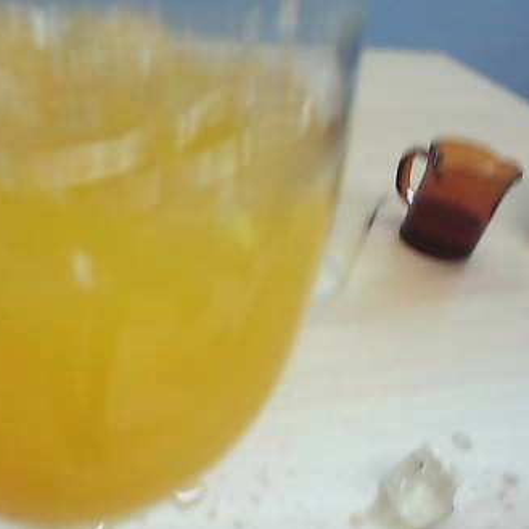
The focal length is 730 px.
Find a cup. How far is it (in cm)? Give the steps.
Location: (465, 182)
Edge pixels: (399, 163), (488, 221)
Size in the image = √((488 - 399)² + (221 - 163)²) = 106 px
True size ≈ 6.9 cm
Distance from the camera = focal length × true size / size in the image = 730 × 6.9 / 106 = 47.5 cm
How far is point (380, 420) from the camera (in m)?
0.342
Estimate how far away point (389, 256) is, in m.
0.470
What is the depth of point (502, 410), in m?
0.366
